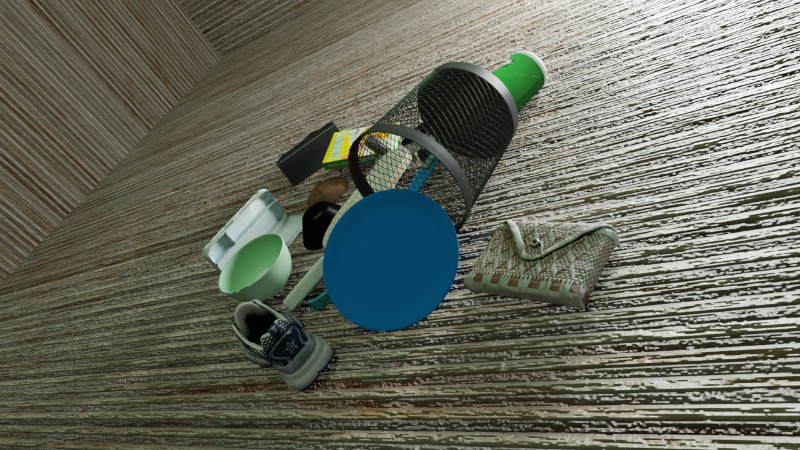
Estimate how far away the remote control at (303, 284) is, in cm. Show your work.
Edge pixels: (322, 265), (284, 308)
True size across the view ≈ 10.3 cm
Size in pixels = √((322 - 284)² + (308 - 265)²) = 57 px
Focal length ≈ 570 px
Distance from the camera = focal length · true size / size in pixels = 570 · 10.3 / 57 = 103.0 cm
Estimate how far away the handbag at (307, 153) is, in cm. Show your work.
Edge pixels: (282, 173), (338, 129)
True size across the view ≈ 18.7 cm
Size in pixels = √((338 - 282)² + (173 - 129)²) = 71 px
Distance from the camera = focal length · true size / size in pixels = 570 · 18.7 / 71 = 150.1 cm
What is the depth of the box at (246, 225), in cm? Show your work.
Edge pixels: (280, 204), (216, 270)
True size across the view ≈ 19.5 cm
Size in pixels = √((280 - 216)² + (270 - 204)²) = 92 px
Distance from the camera = focal length · true size / size in pixels = 570 · 19.5 / 92 = 120.8 cm
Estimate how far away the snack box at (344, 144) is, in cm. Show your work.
Edge pixels: (325, 152), (400, 140)
True size across the view ≈ 17.5 cm
Size in pixels = √((400 - 325)² + (152 - 140)²) = 76 px
Distance from the camera = focal length · true size / size in pixels = 570 · 17.5 / 76 = 131.2 cm
